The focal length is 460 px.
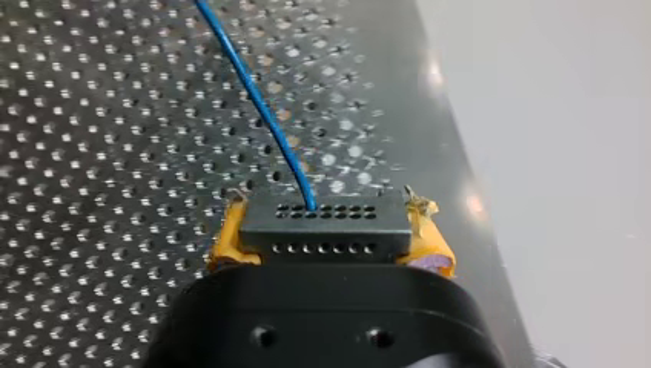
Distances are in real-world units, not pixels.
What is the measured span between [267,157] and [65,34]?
178 mm

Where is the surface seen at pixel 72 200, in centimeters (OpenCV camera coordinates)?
(-18.7, 0.2, 34.1)

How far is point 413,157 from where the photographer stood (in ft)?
1.098

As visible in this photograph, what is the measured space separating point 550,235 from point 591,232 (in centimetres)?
3.0

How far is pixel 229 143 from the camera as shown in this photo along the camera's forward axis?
0.334m

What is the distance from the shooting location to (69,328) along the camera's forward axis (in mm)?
335

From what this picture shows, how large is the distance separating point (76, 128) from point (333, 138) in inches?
7.52

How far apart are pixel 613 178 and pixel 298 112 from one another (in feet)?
0.776

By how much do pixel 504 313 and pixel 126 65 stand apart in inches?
12.99

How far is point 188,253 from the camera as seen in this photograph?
1.099 feet

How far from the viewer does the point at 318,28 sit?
0.340 meters

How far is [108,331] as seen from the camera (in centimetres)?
33.6

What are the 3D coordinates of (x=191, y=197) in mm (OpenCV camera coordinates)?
(-99, 0, 336)

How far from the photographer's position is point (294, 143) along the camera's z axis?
33.6 centimetres

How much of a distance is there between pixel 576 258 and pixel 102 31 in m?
0.389

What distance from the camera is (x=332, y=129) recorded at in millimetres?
334

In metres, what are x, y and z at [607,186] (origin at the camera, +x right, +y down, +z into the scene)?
(0.206, -0.008, 0.342)

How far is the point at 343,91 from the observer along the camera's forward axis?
1.102 ft
